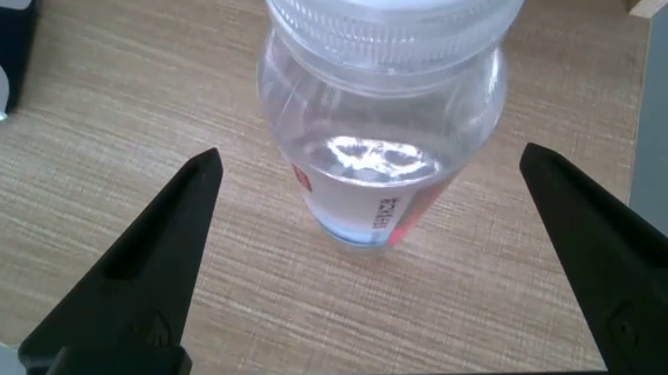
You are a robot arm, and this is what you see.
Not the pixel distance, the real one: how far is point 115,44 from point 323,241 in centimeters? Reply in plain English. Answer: Around 20.9 centimetres, point to point.
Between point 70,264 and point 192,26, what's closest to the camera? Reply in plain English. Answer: Point 70,264, I think.
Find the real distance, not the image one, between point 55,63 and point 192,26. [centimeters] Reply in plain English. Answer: Close to 10.0 centimetres.
